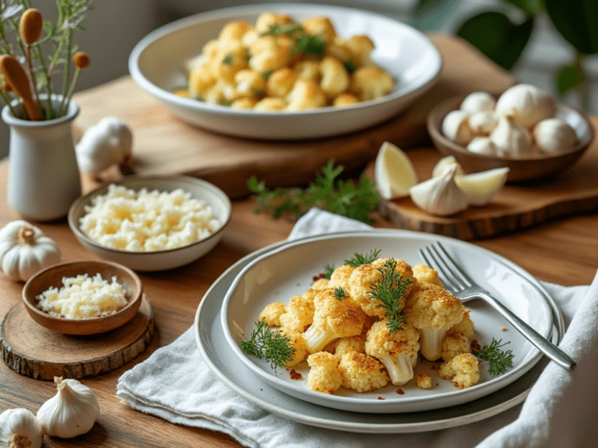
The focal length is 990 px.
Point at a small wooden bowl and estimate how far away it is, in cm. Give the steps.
Location: (514, 164)
Edge pixels: (433, 141), (582, 152)
Size in pixels = sqrt((582 - 433)^2 + (152 - 141)^2) = 149 px
Actual size: about 14.6 cm
Distance from the camera = focal length * actual size / size in pixels = 990 * 14.6 / 149 = 97.0 cm
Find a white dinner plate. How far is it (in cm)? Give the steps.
Location: (337, 417)
Edge pixels: (200, 351), (521, 401)
Size in pixels = sqrt((521 - 200)^2 + (401 - 351)^2) = 325 px
Actual size: about 22.8 cm
Distance from the camera = focal length * actual size / size in pixels = 990 * 22.8 / 325 = 69.5 cm
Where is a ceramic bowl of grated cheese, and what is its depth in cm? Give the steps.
Location: (151, 221)
Edge pixels: (68, 224), (229, 216)
Size in pixels = sqrt((229 - 68)^2 + (224 - 216)^2) = 161 px
Actual size: about 14.2 cm
Distance from the camera = focal length * actual size / size in pixels = 990 * 14.2 / 161 = 87.3 cm
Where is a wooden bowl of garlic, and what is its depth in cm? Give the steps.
Location: (511, 132)
Edge pixels: (427, 124), (592, 138)
Size in pixels = sqrt((592 - 427)^2 + (138 - 124)^2) = 166 px
Actual size: about 16.3 cm
Distance from the camera = focal length * actual size / size in pixels = 990 * 16.3 / 166 = 97.2 cm
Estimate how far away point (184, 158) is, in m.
1.024
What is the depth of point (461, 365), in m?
0.701
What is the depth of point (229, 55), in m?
1.084
